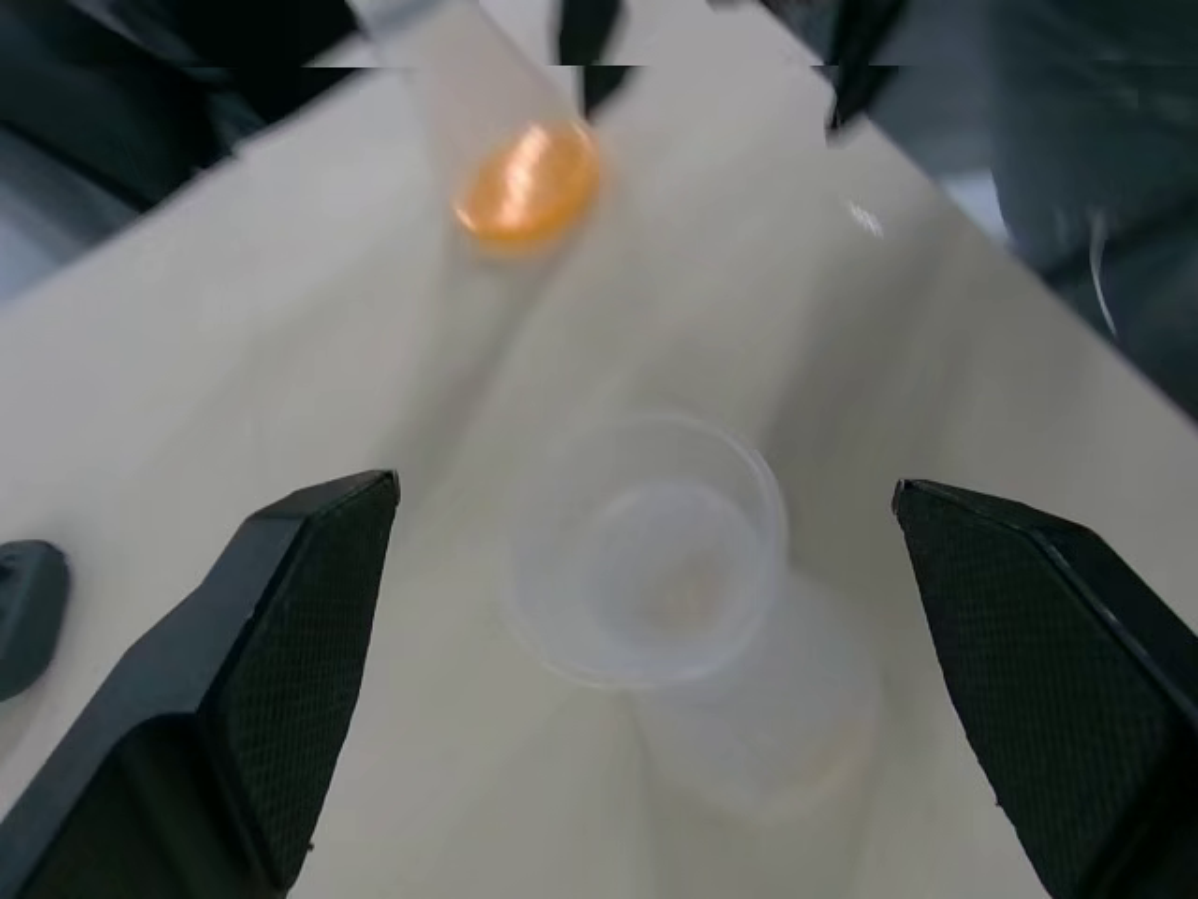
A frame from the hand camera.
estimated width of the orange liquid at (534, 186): 0.097 metres
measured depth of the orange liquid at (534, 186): 0.466 metres
